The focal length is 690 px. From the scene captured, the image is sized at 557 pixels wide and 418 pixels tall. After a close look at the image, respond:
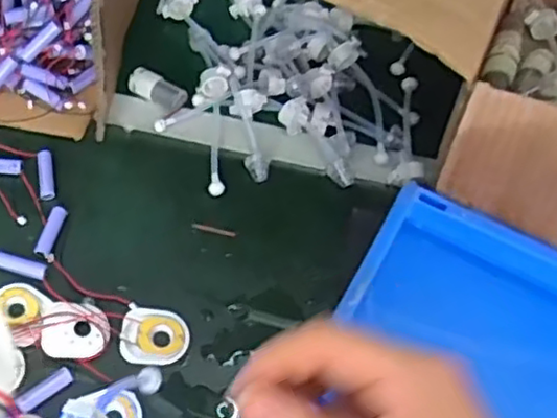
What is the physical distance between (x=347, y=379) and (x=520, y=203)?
16.19 inches

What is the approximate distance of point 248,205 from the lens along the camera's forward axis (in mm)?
691

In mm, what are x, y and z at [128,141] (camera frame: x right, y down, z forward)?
(-156, -70, 708)

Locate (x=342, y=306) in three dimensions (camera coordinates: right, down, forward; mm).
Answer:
(46, 76, 557)

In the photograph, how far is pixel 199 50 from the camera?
77.7 cm

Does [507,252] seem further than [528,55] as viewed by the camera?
No

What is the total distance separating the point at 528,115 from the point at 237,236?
0.260 m

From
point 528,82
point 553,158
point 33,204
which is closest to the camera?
point 553,158

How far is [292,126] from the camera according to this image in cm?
72.7

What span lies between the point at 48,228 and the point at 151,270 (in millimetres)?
107

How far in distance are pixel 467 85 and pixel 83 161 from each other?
1.170 ft

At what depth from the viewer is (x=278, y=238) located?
2.235 feet

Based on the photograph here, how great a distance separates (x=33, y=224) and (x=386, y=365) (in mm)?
490

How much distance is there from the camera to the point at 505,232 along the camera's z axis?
60.8 cm

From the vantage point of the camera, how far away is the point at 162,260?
64.4cm

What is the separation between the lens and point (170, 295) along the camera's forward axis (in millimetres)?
627

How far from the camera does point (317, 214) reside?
2.287ft

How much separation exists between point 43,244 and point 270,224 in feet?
0.719

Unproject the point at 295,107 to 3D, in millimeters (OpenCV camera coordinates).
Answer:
(13, -101, 713)

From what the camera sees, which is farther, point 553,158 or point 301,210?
point 301,210

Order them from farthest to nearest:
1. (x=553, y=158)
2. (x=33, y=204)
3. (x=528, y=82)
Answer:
(x=528, y=82), (x=33, y=204), (x=553, y=158)

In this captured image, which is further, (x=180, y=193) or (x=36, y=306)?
(x=180, y=193)

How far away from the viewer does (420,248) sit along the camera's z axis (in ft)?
2.015
